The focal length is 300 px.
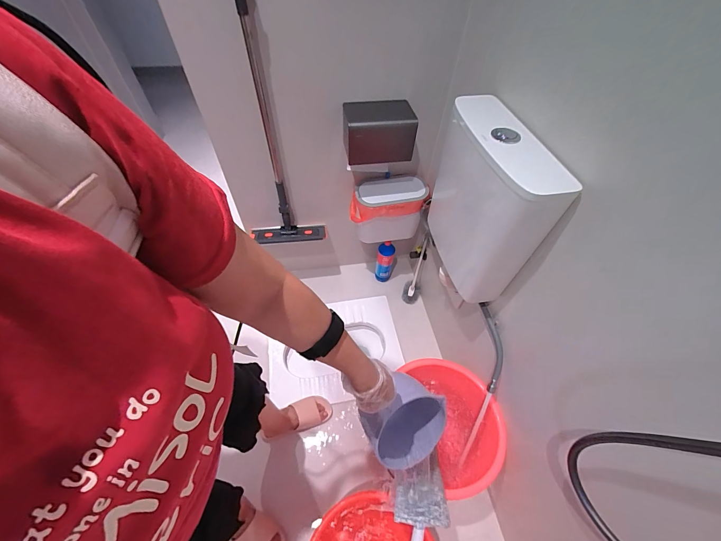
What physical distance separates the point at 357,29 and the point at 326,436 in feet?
4.068

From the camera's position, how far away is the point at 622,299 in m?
0.609

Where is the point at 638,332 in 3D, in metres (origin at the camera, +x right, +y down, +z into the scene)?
(0.545, 0.122, 0.596)

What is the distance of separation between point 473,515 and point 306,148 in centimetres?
140.8

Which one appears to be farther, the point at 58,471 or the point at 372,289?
the point at 372,289

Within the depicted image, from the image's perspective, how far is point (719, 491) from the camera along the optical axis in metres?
0.391

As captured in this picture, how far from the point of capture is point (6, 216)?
113 millimetres

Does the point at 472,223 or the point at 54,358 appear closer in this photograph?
the point at 54,358

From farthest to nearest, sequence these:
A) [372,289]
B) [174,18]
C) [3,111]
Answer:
[372,289]
[174,18]
[3,111]

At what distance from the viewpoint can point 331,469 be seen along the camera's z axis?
1041mm

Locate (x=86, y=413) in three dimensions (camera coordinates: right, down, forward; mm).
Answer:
(-123, 64, 136)

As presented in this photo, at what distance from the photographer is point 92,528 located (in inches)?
5.31

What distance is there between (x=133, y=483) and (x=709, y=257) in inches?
31.66

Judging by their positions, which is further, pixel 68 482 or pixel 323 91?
pixel 323 91

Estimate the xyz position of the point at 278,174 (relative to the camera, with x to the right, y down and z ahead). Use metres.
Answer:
(-0.284, -0.331, 1.051)

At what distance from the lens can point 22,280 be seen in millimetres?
115

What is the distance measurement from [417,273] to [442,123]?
0.680 m

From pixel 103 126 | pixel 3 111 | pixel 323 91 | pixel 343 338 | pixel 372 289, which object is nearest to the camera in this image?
pixel 3 111

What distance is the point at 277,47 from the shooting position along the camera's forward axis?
3.357 feet

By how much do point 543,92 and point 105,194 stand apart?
785 millimetres

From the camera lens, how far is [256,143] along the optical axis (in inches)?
38.63

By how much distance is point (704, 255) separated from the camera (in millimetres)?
520

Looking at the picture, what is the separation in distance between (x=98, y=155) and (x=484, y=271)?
114.5 cm
